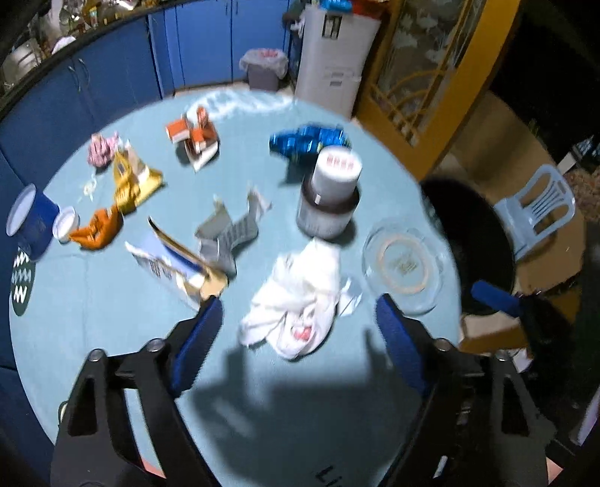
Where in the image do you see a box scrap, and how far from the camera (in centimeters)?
[195,258], 15.2 centimeters

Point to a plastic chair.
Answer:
(536, 209)

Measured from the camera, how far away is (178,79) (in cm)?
123.3

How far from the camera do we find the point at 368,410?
13.1 cm

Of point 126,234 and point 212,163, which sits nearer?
point 126,234

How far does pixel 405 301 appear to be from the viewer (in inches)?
6.93

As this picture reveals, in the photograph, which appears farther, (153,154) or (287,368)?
(153,154)

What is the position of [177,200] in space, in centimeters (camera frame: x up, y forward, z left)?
(3.7, 19.3, 11.4)

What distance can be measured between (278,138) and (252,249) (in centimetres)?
9.3

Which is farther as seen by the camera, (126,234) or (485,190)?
(485,190)

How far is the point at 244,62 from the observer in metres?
1.15

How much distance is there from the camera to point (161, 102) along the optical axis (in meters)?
0.28

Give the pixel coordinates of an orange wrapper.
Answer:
(98,232)

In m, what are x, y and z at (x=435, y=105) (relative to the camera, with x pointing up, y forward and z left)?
(0.543, 0.692, -0.548)

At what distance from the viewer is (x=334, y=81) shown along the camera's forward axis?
3.299 ft

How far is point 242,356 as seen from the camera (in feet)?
0.47

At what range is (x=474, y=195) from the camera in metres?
0.30

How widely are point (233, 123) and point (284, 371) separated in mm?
274

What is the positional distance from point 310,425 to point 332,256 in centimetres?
12.4

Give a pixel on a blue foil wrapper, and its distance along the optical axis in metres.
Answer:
(308, 140), 0.184 metres

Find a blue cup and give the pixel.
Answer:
[32,221]

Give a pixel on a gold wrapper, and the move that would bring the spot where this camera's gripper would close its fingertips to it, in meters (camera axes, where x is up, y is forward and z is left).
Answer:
[131, 183], offset (0.094, 0.057, 0.172)
